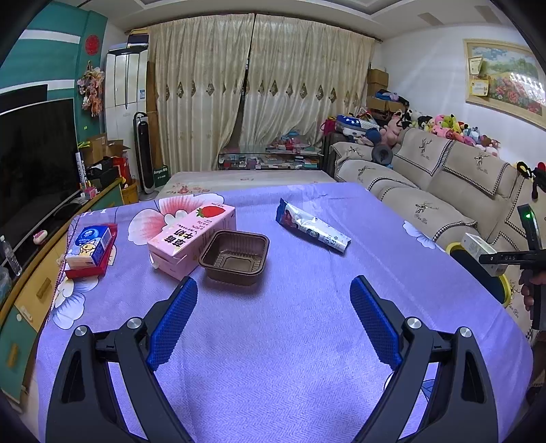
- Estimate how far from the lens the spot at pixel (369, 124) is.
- 2.05 m
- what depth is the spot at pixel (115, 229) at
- 0.28 m
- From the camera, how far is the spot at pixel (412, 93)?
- 1.74 m
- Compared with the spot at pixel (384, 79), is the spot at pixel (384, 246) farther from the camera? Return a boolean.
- False
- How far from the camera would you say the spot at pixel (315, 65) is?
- 2.12 m
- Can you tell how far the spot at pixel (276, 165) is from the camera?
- 2.41 m
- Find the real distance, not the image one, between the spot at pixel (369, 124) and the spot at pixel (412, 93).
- 0.78 m
